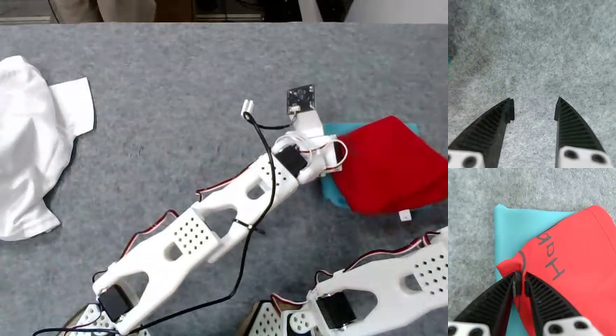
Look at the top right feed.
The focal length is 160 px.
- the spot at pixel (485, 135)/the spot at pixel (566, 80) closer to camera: the spot at pixel (485, 135)
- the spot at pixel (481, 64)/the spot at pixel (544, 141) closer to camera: the spot at pixel (481, 64)
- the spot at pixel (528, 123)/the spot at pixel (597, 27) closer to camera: the spot at pixel (597, 27)
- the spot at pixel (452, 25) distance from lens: 0.133 m
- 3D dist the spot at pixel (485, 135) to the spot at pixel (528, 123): 0.088 m
